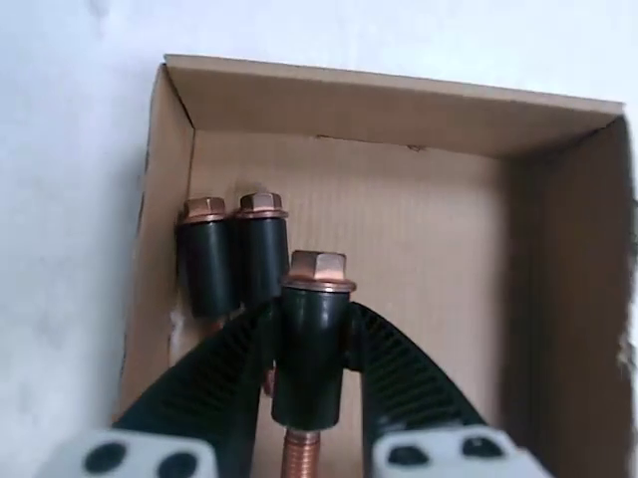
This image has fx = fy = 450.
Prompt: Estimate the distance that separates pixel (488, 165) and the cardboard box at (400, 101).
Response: about 6.3 cm

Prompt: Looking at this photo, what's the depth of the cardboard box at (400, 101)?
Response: about 14.0 cm

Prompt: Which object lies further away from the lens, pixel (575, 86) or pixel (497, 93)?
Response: pixel (575, 86)

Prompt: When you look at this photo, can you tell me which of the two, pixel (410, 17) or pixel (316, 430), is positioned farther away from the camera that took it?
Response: pixel (410, 17)

